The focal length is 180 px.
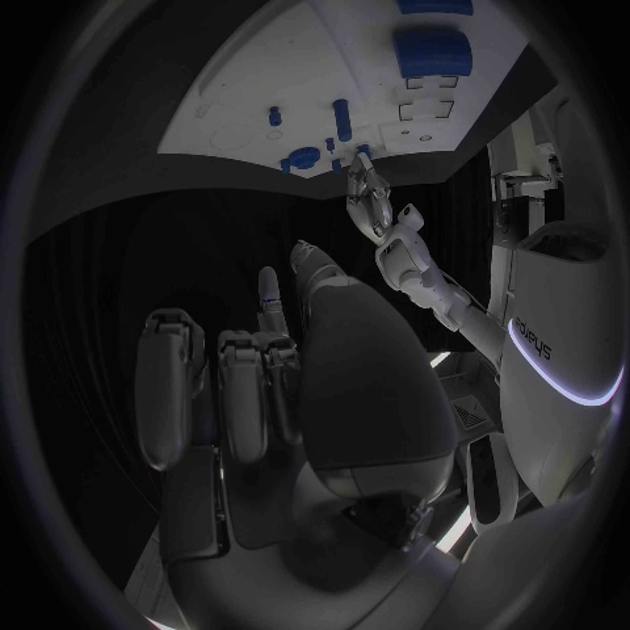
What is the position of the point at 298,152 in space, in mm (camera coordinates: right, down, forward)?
(-23, -236, 273)

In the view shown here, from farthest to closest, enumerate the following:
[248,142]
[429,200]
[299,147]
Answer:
[429,200] > [299,147] > [248,142]

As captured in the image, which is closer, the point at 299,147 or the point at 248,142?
the point at 248,142

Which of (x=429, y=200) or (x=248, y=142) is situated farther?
(x=429, y=200)

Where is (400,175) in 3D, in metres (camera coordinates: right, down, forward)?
(0.312, -0.384, 0.495)

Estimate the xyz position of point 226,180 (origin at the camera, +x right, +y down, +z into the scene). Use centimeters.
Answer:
(-19.4, -24.4, 33.4)

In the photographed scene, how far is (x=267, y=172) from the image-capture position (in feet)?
1.184

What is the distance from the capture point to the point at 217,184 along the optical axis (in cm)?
33.5

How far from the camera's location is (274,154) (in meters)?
0.271

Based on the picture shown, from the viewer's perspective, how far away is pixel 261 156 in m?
0.268

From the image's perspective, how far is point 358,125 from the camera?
0.207 meters

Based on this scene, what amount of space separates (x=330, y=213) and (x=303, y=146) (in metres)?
0.720

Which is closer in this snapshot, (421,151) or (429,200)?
(421,151)

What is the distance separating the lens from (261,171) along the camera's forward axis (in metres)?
0.345

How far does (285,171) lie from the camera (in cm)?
31.1

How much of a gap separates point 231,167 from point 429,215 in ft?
4.552

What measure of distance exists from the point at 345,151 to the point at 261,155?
17.2cm

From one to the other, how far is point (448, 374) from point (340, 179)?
2.885 m

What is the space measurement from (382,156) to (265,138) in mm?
279

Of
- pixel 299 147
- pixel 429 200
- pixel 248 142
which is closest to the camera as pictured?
pixel 248 142

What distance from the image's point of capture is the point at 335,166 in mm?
352

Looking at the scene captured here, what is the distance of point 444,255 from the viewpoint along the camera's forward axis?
1.136 m

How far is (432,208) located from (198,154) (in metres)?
1.481
